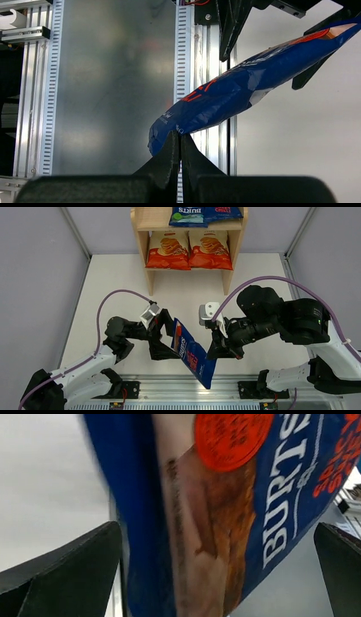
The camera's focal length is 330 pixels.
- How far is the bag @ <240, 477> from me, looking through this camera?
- Its depth is about 11.5 cm.
